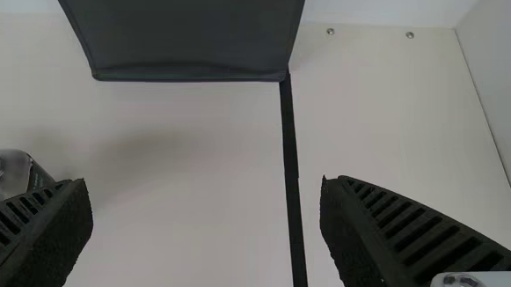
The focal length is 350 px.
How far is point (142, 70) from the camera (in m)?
0.509
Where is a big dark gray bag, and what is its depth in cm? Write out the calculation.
Pixel: (152, 16)
Edge pixels: (69, 17), (299, 17)
Apparent size = 299 - 69 = 230 px
True size ≈ 28.5 cm
Depth = focal length · true size / apparent size = 350 · 28.5 / 230 = 43.4 cm
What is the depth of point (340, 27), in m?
0.596
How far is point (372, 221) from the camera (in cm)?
8.8
